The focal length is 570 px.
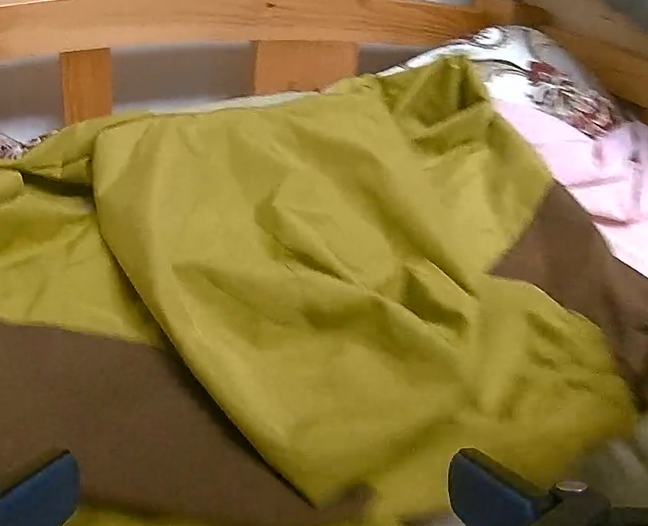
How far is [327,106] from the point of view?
40.7 cm

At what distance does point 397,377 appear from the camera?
264 mm

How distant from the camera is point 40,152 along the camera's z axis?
14.51 inches

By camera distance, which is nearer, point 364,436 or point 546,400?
point 364,436

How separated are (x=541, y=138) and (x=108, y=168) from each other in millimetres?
343

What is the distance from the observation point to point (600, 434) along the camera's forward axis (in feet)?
0.890

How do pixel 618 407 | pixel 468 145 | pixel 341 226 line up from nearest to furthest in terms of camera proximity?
pixel 618 407 < pixel 341 226 < pixel 468 145

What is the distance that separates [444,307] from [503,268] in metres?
0.108

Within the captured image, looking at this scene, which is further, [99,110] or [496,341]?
[99,110]

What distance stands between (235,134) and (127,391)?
192 mm

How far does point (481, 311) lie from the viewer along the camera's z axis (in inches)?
12.67

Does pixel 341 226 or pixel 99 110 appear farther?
pixel 99 110

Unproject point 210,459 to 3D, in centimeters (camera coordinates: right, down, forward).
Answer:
(-4.9, 8.6, 24.2)

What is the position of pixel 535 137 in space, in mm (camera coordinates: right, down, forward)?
(179, -108, 460)

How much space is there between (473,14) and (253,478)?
0.609 meters

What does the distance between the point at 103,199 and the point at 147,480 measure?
0.179m

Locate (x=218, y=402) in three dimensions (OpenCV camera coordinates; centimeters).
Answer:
(-4.7, 6.2, 24.9)

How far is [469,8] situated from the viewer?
25.39 inches

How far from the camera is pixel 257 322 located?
28.4cm

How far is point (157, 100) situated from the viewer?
21.76 inches

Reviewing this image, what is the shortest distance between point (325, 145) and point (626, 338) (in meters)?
0.236

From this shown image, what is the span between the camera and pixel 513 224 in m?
0.404

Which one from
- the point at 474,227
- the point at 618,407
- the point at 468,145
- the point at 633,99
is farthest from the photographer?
the point at 633,99
